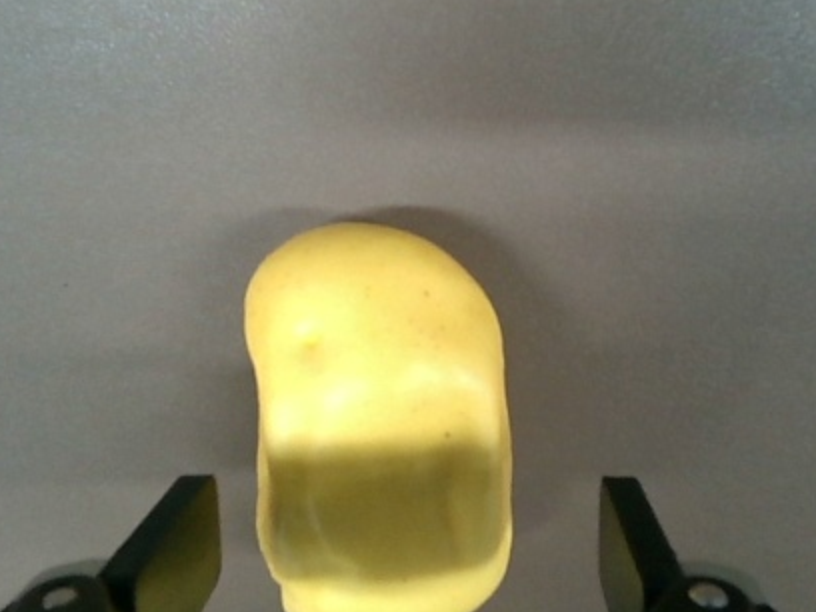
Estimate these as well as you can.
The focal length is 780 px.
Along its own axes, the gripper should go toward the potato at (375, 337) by 0.01 m left and 0.05 m up.
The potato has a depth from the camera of 0.15 m.
